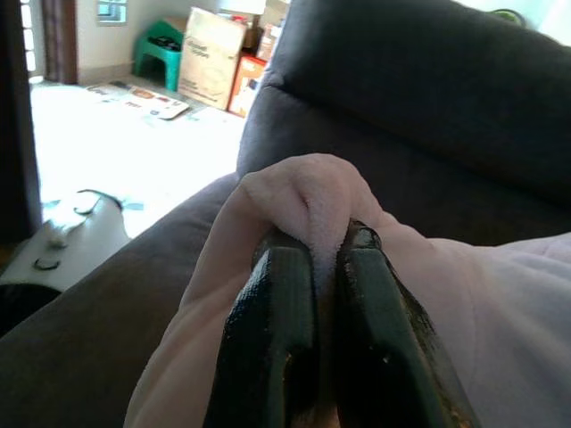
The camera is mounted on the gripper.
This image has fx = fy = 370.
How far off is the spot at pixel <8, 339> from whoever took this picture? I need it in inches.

That's 11.8 in.

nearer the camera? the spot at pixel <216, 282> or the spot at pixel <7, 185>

The spot at pixel <216, 282> is closer.

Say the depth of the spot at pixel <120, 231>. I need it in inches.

Around 37.2 in.

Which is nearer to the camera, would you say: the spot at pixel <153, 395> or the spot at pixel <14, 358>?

The spot at pixel <153, 395> is nearer.

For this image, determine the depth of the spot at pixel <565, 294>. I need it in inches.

Somewhere near 4.6 in.

